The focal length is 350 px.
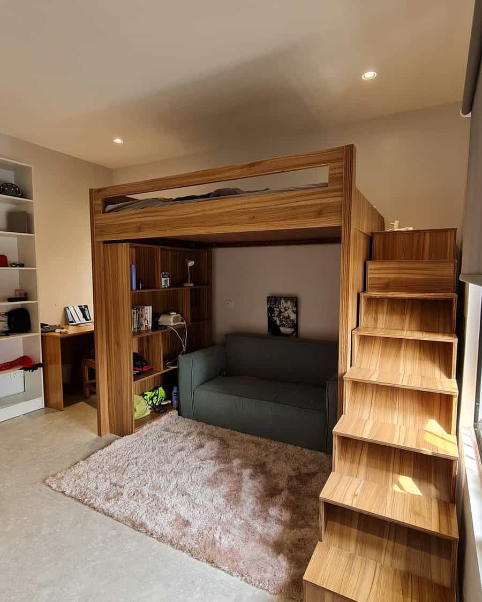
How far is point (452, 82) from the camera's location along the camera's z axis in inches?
97.0

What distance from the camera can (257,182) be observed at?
3.65 meters

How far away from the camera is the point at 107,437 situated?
9.79ft

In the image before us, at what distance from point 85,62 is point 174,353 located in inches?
101

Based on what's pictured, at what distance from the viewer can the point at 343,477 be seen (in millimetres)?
1695

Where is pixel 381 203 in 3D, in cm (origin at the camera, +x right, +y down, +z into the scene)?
(124, -86, 306)

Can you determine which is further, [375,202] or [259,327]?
[259,327]

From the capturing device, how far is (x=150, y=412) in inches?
130

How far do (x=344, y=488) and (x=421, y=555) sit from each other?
1.29 feet

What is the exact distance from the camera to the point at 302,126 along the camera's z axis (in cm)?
322

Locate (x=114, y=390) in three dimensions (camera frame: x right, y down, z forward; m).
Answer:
(-1.09, 0.77, 3.01)

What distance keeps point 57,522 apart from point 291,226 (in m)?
2.17

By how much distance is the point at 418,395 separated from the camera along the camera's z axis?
1.81 metres

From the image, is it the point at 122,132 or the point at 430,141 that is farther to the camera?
the point at 122,132

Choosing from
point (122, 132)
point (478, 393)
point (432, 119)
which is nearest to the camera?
point (478, 393)

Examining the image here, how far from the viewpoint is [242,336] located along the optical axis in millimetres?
3607

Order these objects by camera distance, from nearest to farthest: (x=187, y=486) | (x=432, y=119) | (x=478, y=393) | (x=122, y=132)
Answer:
(x=478, y=393), (x=187, y=486), (x=432, y=119), (x=122, y=132)

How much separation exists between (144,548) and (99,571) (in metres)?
0.22

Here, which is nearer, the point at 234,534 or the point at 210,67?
the point at 234,534

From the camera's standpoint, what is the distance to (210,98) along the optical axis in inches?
107

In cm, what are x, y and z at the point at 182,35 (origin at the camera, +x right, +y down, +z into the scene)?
(-33, -153, 200)

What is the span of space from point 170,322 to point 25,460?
5.09ft

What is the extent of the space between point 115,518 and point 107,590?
454mm
